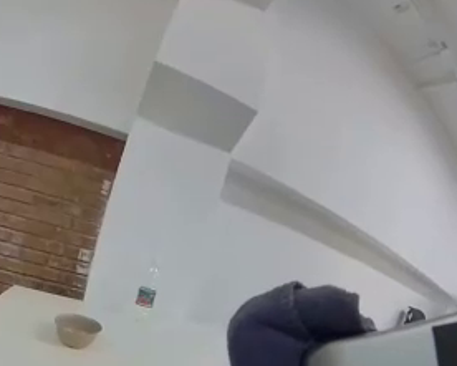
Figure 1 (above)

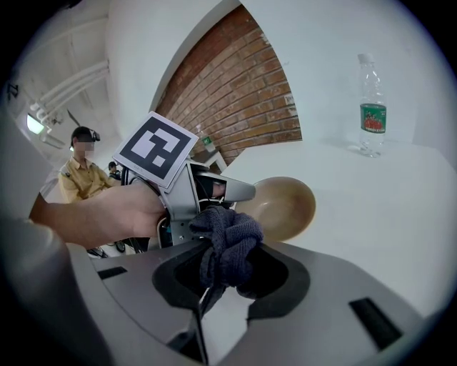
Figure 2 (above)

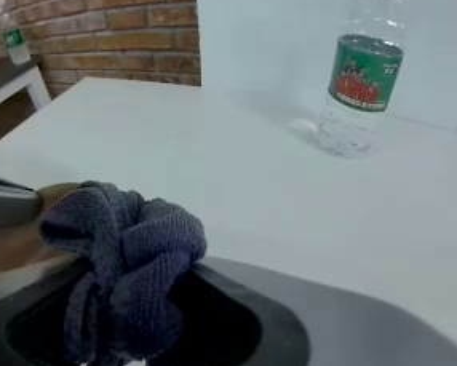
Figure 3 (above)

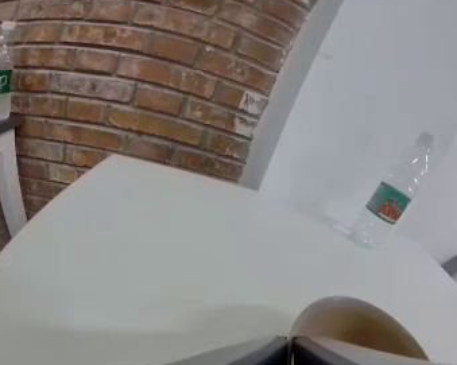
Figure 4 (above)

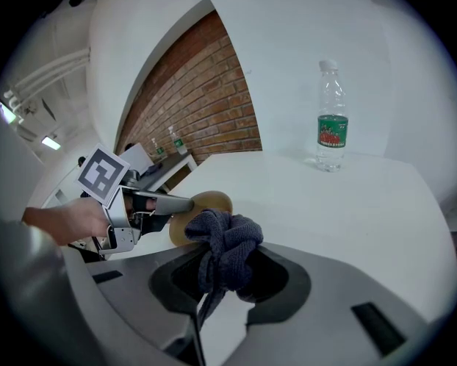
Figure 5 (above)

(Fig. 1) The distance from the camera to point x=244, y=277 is 1.239 metres.
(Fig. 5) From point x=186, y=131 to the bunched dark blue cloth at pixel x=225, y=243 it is 0.846 metres.
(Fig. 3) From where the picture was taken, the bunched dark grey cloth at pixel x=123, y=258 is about 0.087 metres away.
